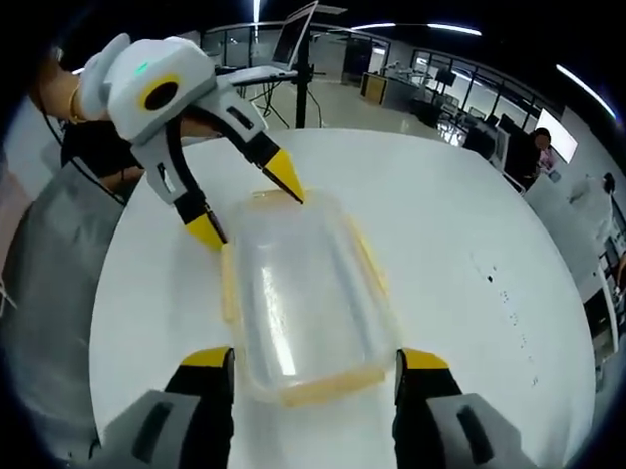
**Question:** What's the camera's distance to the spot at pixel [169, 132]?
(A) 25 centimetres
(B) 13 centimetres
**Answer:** (B) 13 centimetres

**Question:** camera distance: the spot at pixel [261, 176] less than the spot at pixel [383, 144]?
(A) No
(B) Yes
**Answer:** (B) Yes

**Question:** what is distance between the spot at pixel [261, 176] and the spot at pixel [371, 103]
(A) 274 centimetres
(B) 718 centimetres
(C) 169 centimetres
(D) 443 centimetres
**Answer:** (D) 443 centimetres

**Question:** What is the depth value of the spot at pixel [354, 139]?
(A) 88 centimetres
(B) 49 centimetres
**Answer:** (B) 49 centimetres

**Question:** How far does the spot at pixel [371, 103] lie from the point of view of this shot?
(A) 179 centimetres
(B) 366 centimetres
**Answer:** (B) 366 centimetres

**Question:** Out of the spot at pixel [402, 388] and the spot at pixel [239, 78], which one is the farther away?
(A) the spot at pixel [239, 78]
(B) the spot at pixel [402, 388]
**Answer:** (A) the spot at pixel [239, 78]

